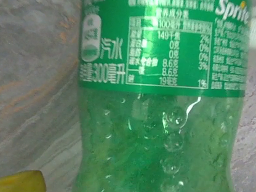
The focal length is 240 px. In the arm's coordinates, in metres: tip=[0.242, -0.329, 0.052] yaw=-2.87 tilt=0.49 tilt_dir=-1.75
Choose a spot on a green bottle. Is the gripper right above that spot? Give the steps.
Green bottle: at (161, 67)
Spot straight below the gripper: (152, 183)
Gap right in the picture ≈ -0.005 m (as if seen from straight overhead; perspective puts the point's pixel right of the landing spot)
Gap up in the picture ≈ 0.042 m
Picture right, in the arm's axes = (cos(yaw), sin(yaw)) = (cos(-2.87), sin(-2.87)) = (-0.963, -0.268)
Picture up, in the arm's axes = (-sin(yaw), cos(yaw)) = (0.268, -0.963)
Move = gap right × picture right + gap up × picture up = -0.005 × (-0.963, -0.268) + 0.042 × (0.268, -0.963) = (0.016, -0.039) m
Target = tip + move = (0.242, -0.329) + (0.016, -0.039) = (0.258, -0.368) m
Distance to move = √(0.016² + (-0.039)²) = 0.042 m
Lined up (within 0.02 m)? 0.042 ≥ 0.02, so no
